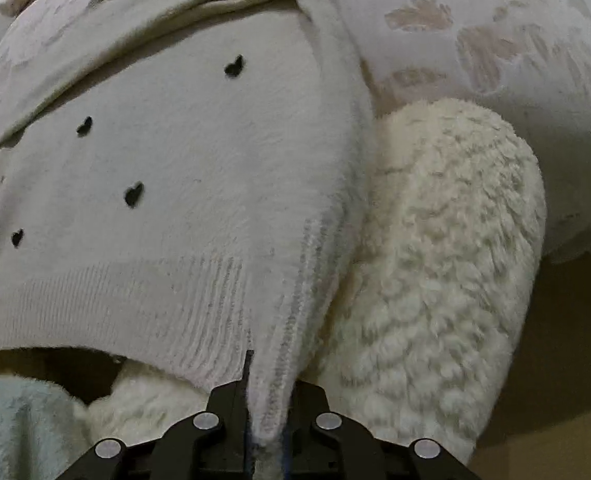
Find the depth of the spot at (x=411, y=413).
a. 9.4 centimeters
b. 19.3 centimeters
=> a.
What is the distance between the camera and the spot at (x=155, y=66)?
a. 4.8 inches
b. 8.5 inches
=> b.
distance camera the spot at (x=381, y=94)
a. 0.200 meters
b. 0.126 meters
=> a.
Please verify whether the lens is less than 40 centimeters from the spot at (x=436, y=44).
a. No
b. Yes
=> b.
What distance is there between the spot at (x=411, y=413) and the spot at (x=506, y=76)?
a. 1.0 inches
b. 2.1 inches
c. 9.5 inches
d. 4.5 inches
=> c.
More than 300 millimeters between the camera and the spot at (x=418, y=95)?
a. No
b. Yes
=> a.
